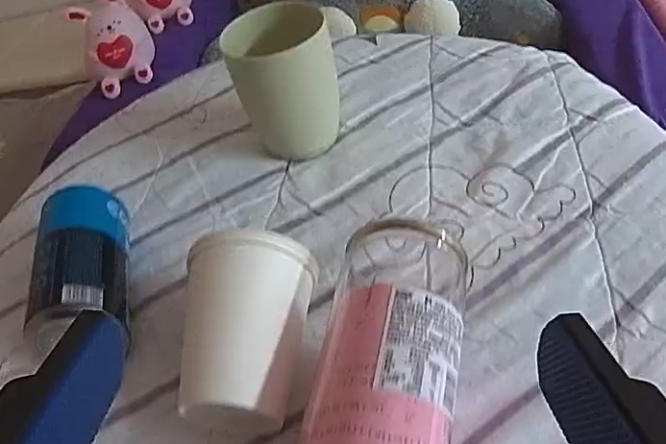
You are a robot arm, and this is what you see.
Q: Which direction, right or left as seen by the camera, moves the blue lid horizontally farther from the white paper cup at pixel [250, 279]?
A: left
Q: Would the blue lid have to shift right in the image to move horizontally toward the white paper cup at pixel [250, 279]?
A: yes
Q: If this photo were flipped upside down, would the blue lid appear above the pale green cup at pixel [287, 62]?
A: yes
